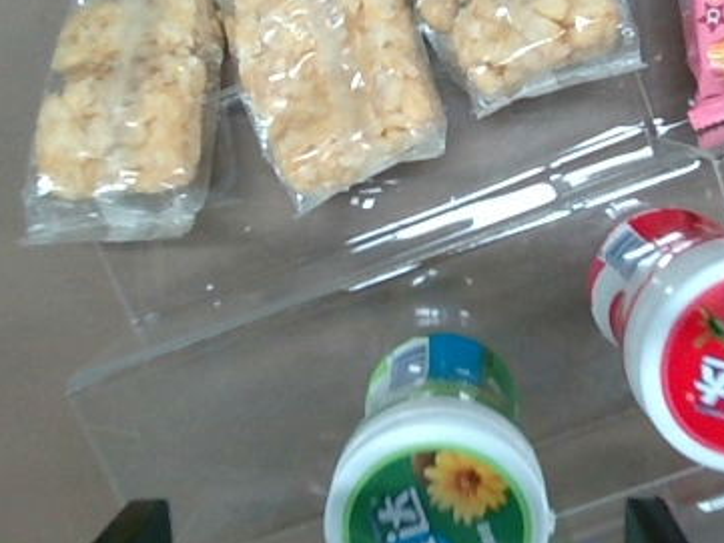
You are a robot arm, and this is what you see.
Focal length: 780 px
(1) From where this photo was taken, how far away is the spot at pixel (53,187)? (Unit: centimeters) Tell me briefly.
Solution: Looks like 30.0 cm.
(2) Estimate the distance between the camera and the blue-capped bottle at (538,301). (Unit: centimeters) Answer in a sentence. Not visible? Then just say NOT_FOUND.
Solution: NOT_FOUND
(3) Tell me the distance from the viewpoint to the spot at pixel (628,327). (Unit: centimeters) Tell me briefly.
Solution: Roughly 18.7 cm.
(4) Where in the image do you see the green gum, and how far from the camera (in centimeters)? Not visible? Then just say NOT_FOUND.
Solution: (436,517), 18.6 cm
